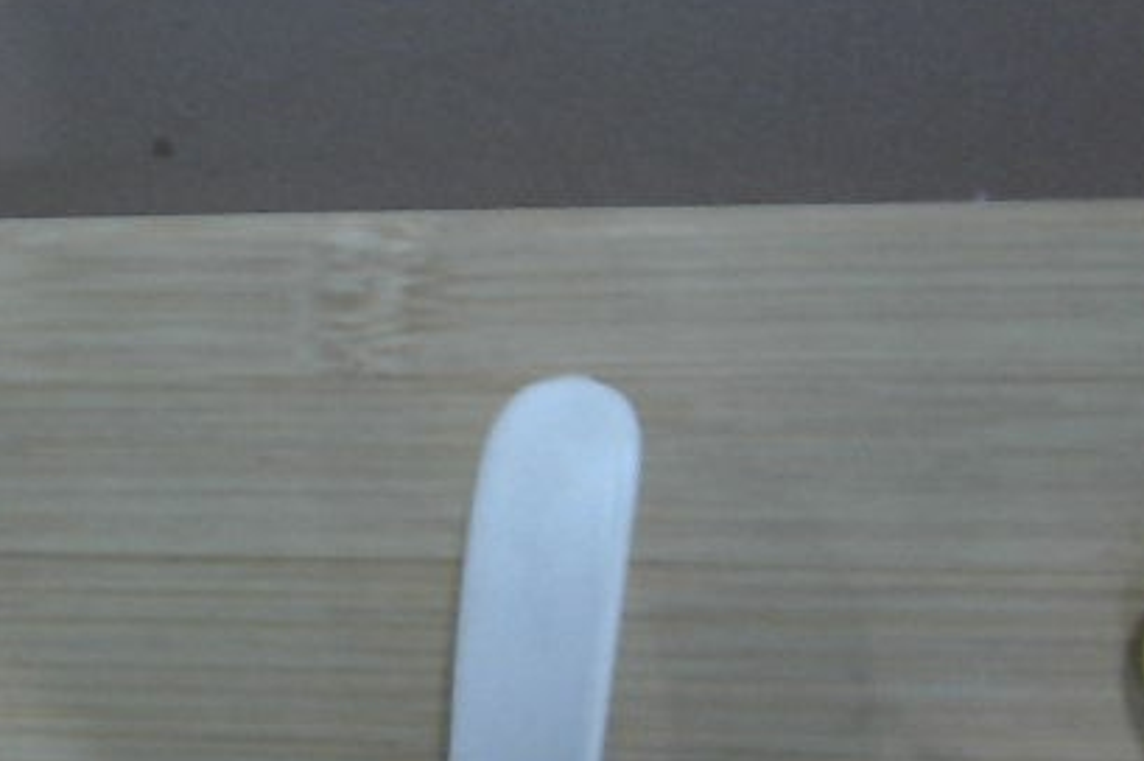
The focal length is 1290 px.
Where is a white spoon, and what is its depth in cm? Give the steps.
Pixel: (552, 521)
Edges: (457, 644), (610, 663)
Size in pixels = √((610 − 457)² + (663 − 644)²) = 154 px
True size ≈ 1.7 cm
Distance = focal length × true size ÷ size in pixels = 1290 × 1.7 ÷ 154 = 14.2 cm
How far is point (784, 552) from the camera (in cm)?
14.3
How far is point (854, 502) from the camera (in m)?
0.142
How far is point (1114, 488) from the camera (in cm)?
14.0
